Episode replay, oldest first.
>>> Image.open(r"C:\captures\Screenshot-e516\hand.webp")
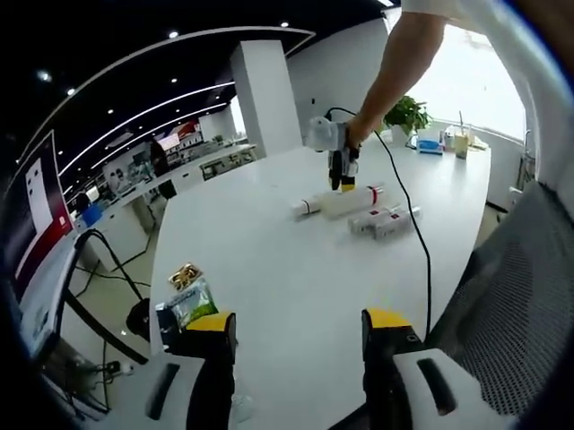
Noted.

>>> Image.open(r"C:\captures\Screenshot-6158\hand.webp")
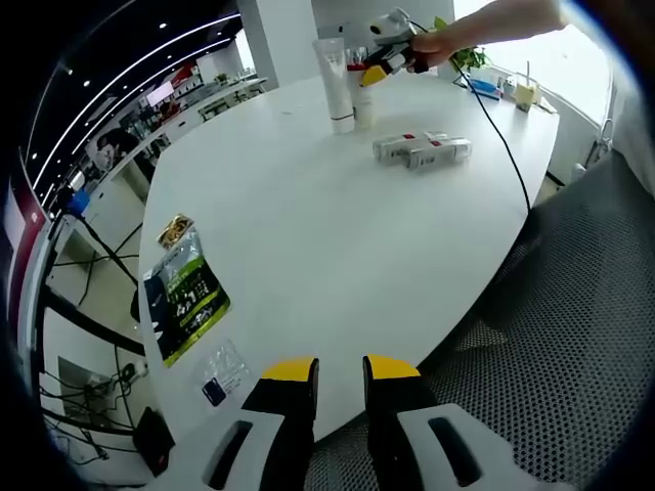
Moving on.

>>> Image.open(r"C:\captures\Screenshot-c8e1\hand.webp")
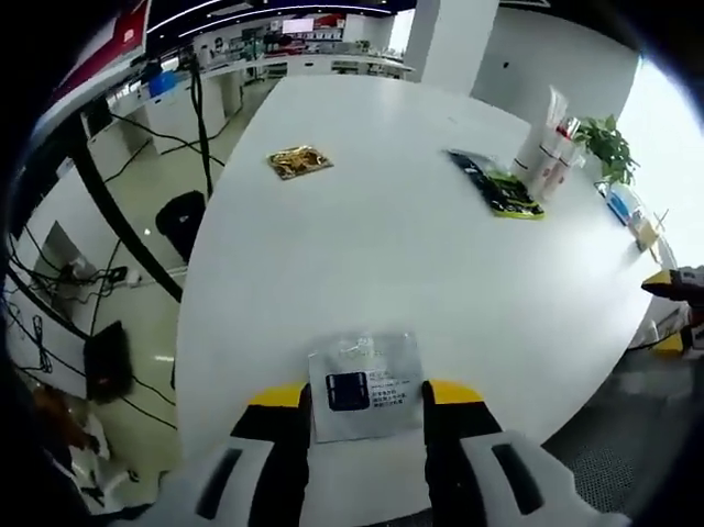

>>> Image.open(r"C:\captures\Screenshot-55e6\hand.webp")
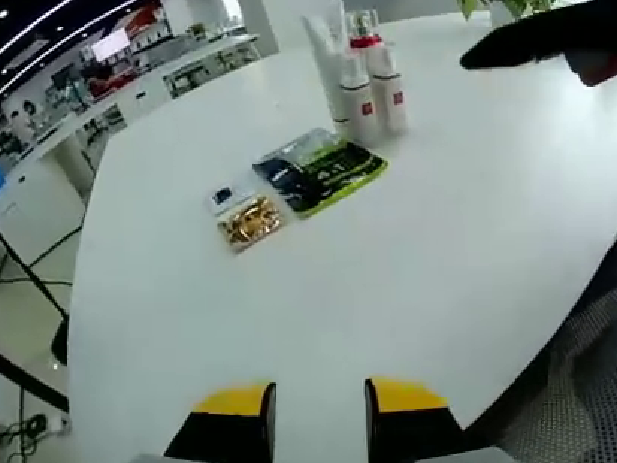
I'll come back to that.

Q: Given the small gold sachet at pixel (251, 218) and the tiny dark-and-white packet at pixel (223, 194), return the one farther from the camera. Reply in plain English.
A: Measured from the camera, the farther of the small gold sachet at pixel (251, 218) and the tiny dark-and-white packet at pixel (223, 194) is the tiny dark-and-white packet.
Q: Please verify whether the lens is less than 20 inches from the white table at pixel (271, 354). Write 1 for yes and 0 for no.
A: 1
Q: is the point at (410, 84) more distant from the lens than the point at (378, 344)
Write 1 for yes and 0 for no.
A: 1
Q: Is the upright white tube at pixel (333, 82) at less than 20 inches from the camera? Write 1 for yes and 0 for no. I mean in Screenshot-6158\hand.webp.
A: 1
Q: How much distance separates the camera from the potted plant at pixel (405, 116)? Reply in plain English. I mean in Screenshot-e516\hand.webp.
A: In camera coordinates, the potted plant at pixel (405, 116) has a depth of 32.7 inches.
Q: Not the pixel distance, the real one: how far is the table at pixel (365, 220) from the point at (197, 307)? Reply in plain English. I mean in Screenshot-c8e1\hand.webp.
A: The distance of the table at pixel (365, 220) from the point at (197, 307) is about 5.4 inches.
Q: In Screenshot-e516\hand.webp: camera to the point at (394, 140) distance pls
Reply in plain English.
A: Along the camera's viewing axis, the point at (394, 140) is 38.7 inches out.
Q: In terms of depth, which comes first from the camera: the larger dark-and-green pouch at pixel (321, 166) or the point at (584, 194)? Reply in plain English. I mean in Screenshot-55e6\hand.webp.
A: Checking the larger dark-and-green pouch at pixel (321, 166) against the point at (584, 194), the one with less depth is the point at (584, 194).
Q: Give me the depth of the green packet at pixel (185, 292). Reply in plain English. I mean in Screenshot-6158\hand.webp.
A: From where the picture was taken, the green packet at pixel (185, 292) is about 7.9 inches away.
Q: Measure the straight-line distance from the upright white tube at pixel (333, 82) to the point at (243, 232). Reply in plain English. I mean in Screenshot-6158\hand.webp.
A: Going straight from the upright white tube at pixel (333, 82) to the point at (243, 232) covers 10.6 inches.
